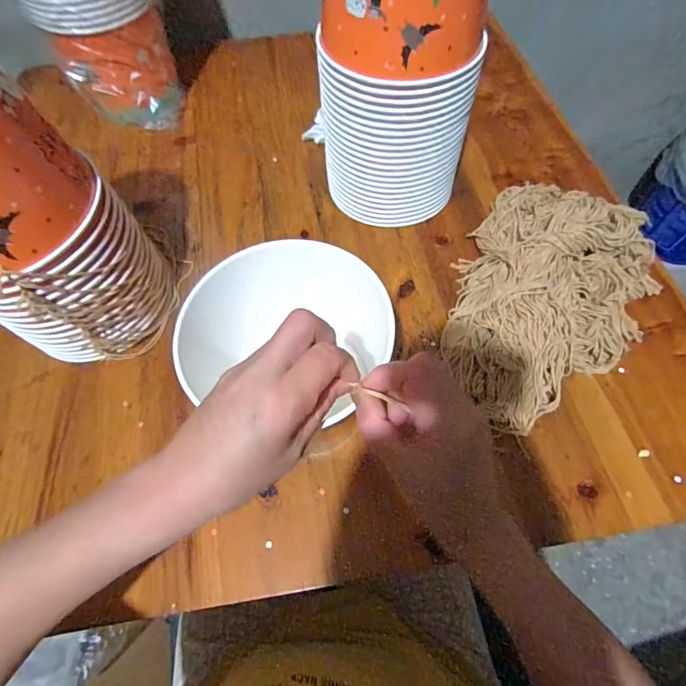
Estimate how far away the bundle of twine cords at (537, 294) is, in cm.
43.1
